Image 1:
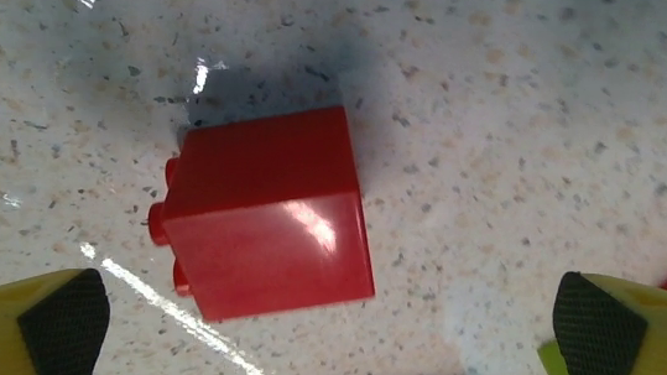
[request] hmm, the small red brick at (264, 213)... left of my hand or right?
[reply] left
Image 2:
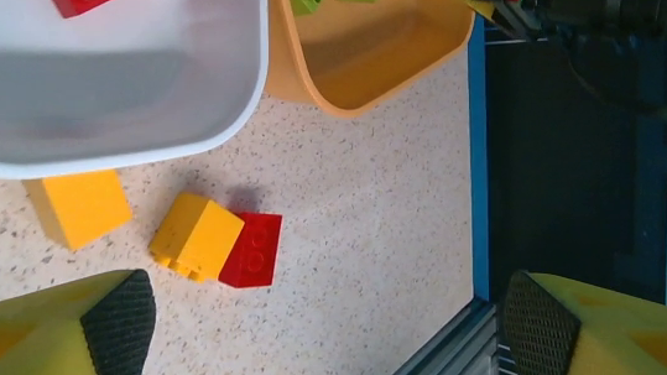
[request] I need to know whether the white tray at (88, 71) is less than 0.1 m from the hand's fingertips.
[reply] no
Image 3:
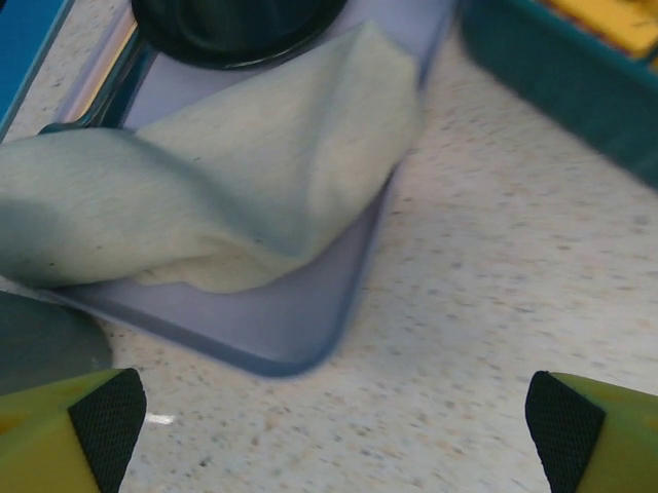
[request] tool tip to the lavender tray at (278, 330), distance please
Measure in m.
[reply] ~0.113 m
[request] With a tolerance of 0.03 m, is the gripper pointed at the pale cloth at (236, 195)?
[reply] no
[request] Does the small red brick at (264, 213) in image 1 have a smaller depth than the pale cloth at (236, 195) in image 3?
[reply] yes
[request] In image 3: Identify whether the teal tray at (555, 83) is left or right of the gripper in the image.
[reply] right
